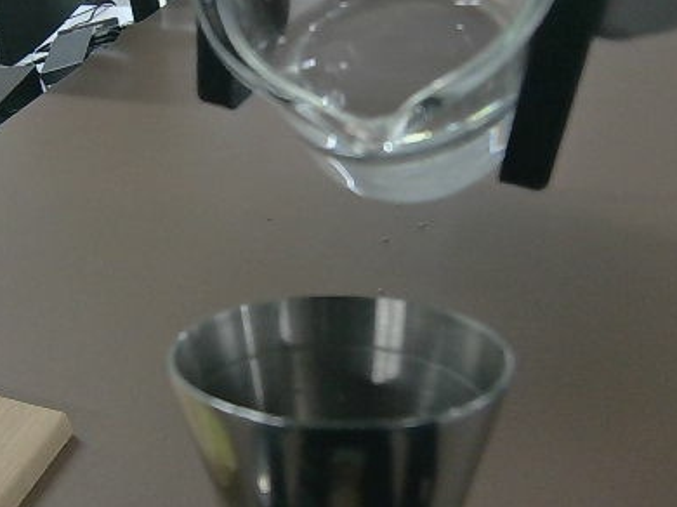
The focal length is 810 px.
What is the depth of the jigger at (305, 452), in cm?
10.7
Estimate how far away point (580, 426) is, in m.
0.421
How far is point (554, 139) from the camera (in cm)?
12.7
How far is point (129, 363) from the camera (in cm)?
50.0
